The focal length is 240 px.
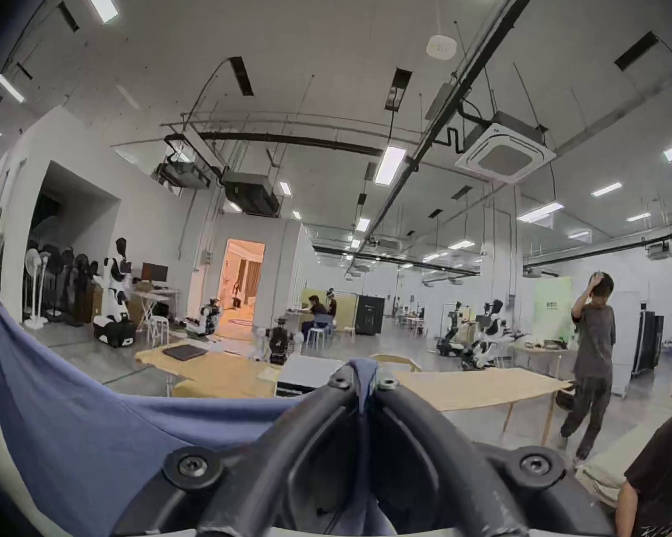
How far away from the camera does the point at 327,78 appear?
12.282 ft

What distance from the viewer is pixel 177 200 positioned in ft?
16.964

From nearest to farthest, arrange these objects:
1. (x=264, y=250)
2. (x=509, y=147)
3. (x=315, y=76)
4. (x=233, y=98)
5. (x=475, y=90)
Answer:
(x=509, y=147) → (x=475, y=90) → (x=315, y=76) → (x=233, y=98) → (x=264, y=250)

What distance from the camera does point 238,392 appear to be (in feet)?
3.805

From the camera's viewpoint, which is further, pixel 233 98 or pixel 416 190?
pixel 416 190

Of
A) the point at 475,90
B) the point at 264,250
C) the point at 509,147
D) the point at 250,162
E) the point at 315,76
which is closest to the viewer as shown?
the point at 509,147

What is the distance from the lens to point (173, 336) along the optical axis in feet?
12.374

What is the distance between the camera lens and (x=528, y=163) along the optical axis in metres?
2.198

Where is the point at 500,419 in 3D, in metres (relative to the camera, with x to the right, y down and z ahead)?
(1.955, 1.888, 2.104)

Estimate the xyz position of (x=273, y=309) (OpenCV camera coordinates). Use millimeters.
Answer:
(-1596, 1039, 6007)

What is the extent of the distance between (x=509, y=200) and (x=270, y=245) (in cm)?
686.9

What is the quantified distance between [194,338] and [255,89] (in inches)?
197.54

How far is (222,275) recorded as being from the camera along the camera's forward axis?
19.831ft

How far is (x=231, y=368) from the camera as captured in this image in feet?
4.852

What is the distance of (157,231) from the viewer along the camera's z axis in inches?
181.57

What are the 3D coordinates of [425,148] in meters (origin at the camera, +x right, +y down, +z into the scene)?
(1.304, -1.796, 3.137)

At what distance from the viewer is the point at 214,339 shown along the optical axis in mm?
3691

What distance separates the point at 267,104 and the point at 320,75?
60.80 inches

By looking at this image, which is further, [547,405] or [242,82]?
[242,82]

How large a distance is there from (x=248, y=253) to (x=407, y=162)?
183.75 inches

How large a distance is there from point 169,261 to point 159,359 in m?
4.945

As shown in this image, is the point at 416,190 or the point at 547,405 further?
the point at 416,190

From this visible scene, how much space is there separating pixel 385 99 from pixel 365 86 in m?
0.513
